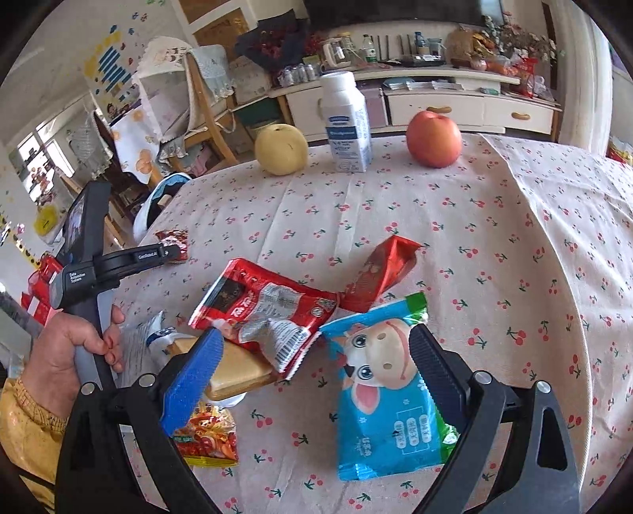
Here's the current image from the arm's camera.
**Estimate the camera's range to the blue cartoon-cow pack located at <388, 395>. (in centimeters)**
12

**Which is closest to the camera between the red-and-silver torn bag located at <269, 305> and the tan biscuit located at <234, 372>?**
tan biscuit

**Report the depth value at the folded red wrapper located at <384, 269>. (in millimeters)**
157

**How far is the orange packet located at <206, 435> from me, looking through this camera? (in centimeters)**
12

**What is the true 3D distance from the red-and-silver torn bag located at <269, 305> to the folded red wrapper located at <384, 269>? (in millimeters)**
94

